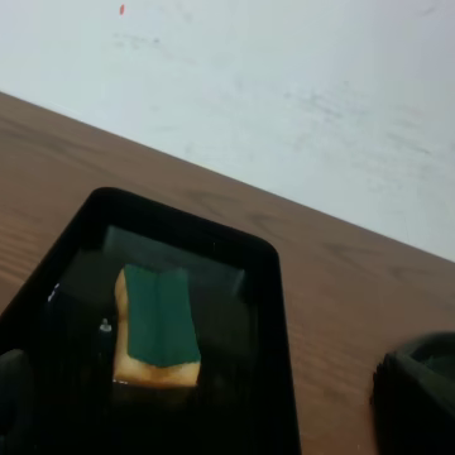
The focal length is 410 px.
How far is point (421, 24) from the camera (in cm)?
50.7
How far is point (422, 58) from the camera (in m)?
0.53
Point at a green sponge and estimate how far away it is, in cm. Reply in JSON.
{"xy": [164, 346], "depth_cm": 27.8}
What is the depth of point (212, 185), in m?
0.58
